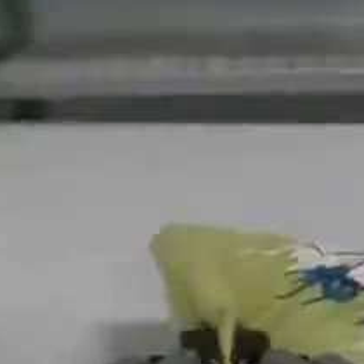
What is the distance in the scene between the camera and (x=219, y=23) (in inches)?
52.09

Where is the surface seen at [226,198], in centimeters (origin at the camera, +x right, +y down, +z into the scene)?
(3.4, 1.3, 44.3)

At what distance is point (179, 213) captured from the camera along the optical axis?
0.422m

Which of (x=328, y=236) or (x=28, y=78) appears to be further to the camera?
(x=28, y=78)

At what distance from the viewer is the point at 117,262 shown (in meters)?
0.367

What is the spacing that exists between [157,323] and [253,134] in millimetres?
291

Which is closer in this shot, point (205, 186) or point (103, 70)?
point (205, 186)

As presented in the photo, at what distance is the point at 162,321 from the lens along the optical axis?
31.3cm

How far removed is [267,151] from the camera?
1.725 ft

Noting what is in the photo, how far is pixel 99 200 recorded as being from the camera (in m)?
0.447

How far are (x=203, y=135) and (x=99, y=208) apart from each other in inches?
6.47

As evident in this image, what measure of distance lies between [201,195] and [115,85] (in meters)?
0.611

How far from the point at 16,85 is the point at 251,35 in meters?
0.538

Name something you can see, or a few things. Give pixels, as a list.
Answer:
- yellow fabric [226,324]

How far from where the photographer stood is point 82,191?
0.464m

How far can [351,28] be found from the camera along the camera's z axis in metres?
1.301

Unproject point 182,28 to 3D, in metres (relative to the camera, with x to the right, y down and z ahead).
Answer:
(0.003, -0.352, 1.330)

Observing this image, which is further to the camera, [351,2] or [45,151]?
[351,2]
